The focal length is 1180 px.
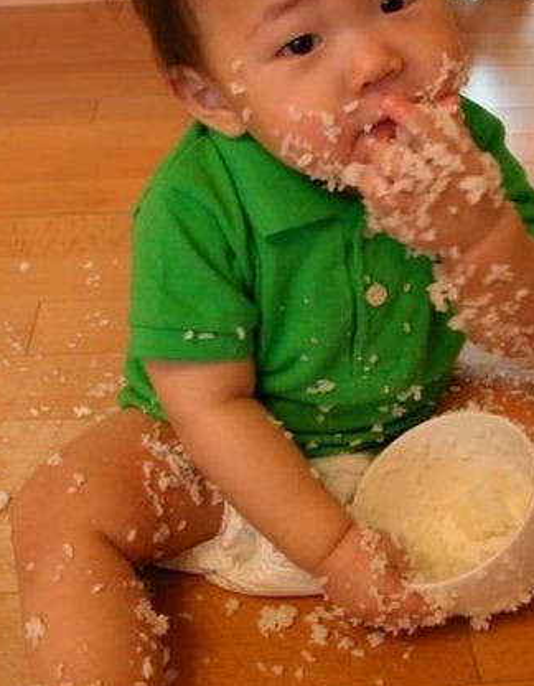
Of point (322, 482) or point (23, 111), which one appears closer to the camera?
point (322, 482)

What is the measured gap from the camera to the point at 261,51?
0.63 meters

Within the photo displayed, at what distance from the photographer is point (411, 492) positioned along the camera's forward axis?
2.47 ft

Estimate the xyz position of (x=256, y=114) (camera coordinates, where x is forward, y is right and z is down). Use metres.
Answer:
(0.65, -0.01, -0.13)

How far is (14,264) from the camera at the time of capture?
3.74 ft

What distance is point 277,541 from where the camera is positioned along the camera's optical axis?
68 centimetres

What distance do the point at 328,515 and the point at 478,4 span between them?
4.91ft

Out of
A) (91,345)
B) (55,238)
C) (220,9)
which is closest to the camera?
(220,9)

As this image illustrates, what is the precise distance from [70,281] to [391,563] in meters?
0.53

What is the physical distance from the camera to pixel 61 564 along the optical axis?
666 millimetres

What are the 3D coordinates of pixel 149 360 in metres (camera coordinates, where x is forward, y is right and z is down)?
(0.70, -0.07, 0.01)

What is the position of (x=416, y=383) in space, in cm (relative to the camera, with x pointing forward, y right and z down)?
(75, 9, 3)

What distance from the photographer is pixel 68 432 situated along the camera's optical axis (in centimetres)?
89

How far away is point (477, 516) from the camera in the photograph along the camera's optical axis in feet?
2.44

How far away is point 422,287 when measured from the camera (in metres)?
0.73

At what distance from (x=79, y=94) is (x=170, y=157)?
93 cm

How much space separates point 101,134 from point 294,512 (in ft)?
2.93

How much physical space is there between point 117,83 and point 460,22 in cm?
59

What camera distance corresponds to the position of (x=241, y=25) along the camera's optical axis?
63 cm

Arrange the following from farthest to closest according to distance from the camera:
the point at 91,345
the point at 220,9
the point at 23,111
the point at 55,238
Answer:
the point at 23,111 → the point at 55,238 → the point at 91,345 → the point at 220,9

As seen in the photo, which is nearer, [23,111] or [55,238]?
[55,238]

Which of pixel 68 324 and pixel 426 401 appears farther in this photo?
pixel 68 324

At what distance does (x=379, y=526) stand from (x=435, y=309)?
0.46 feet
